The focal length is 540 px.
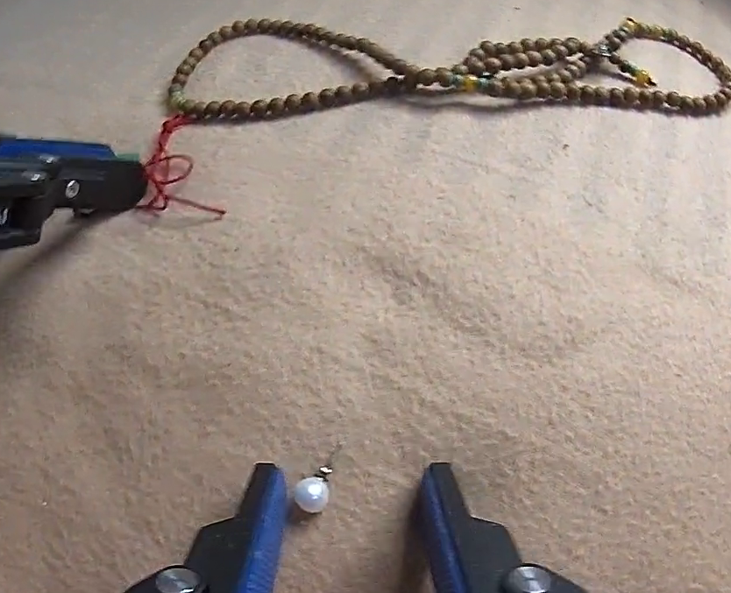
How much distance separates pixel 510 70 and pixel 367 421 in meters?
0.150

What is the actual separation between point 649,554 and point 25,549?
0.169 m

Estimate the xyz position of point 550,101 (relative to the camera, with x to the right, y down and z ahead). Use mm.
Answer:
(70, -75, 188)

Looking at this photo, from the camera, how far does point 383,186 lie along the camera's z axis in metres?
0.171

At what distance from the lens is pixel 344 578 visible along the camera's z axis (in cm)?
11.2

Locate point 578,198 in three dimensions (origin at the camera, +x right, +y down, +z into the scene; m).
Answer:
(0.068, -0.032, 0.162)

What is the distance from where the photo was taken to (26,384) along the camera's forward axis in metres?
0.148

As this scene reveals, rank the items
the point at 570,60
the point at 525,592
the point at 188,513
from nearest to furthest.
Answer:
1. the point at 525,592
2. the point at 188,513
3. the point at 570,60

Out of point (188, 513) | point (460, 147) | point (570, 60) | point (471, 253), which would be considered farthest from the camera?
point (570, 60)

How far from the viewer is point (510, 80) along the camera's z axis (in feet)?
0.619

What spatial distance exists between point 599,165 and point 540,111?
32 mm

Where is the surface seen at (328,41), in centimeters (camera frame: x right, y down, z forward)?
(-1.5, -11.1, 21.5)

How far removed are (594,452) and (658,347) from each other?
3.7 cm

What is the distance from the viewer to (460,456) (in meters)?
0.124

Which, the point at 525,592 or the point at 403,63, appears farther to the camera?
the point at 403,63

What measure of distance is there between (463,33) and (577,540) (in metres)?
0.203

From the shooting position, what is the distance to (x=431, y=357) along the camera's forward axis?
0.139m

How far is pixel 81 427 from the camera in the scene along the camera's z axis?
5.45 inches

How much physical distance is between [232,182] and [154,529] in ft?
0.376

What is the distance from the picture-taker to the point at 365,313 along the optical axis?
0.147m

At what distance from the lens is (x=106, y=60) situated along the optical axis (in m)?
0.240

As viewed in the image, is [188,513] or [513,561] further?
[188,513]
